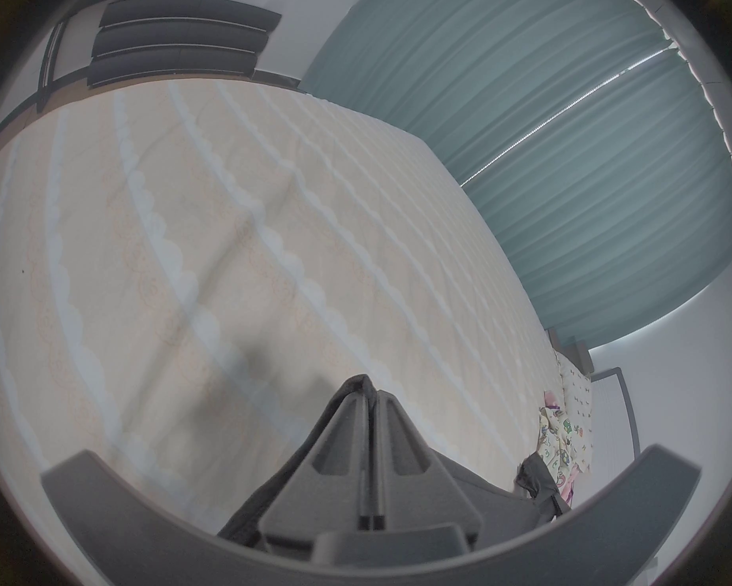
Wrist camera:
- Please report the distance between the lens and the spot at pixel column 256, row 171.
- 0.178 m
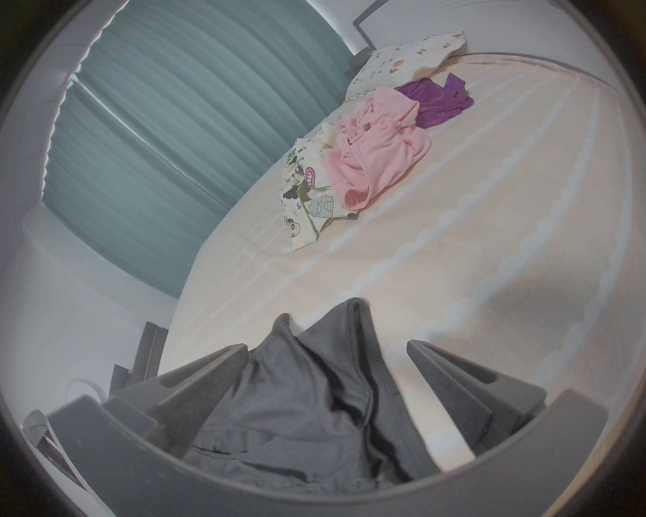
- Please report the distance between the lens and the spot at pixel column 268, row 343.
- 0.212 m
